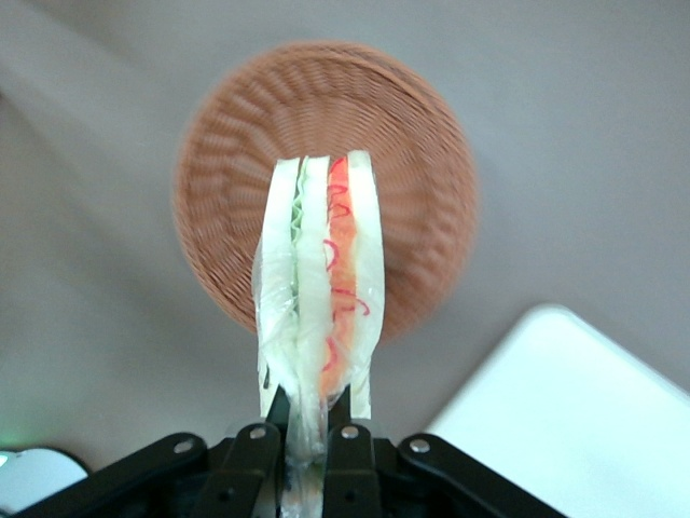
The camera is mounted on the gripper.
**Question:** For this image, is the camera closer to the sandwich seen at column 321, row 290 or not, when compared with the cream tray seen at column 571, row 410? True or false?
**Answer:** true

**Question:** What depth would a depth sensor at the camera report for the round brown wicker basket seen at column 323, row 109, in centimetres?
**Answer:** 41.7

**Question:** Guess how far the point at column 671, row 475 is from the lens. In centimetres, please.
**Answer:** 45.7

